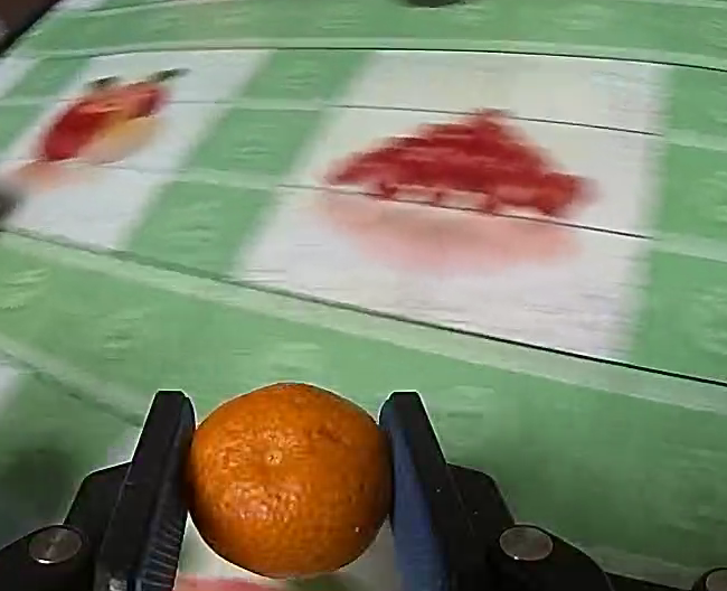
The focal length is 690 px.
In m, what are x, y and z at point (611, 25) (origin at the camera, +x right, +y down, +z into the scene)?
(0.115, -0.118, 0.281)

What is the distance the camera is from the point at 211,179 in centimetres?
28.2

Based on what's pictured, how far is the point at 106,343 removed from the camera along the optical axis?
0.783 ft

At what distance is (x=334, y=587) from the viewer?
16.5cm

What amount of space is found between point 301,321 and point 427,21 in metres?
0.18

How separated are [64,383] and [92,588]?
0.17 m

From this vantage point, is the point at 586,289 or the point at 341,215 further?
the point at 341,215

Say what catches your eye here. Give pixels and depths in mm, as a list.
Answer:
- orange tangerine (289,480): 101 mm

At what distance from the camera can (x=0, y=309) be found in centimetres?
26.5

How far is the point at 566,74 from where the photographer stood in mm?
268

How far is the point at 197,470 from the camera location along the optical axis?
104 mm

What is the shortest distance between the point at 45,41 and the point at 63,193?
0.20m

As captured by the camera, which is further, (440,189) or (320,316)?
(440,189)

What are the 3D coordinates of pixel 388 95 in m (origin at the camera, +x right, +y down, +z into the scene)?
(0.012, -0.085, 0.288)

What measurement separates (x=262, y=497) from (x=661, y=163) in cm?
19.0

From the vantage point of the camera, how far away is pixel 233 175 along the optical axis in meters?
0.28

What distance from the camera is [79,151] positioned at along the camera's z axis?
327mm
